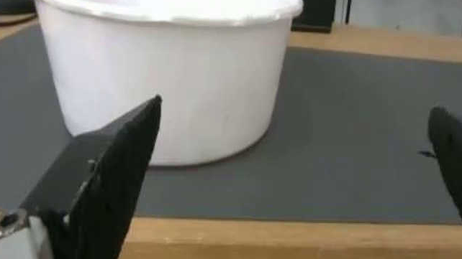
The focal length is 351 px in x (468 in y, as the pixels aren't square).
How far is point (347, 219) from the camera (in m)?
0.249
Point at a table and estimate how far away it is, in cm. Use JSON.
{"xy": [296, 249], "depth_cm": 23.3}
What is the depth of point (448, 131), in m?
0.111
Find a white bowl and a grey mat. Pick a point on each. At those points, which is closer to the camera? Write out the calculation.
White bowl: pixel (167, 60), depth ≈ 23.1 cm
Grey mat: pixel (353, 131), depth ≈ 35.9 cm
Depths: 23.1 < 35.9
Closer: white bowl
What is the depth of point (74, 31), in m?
0.228
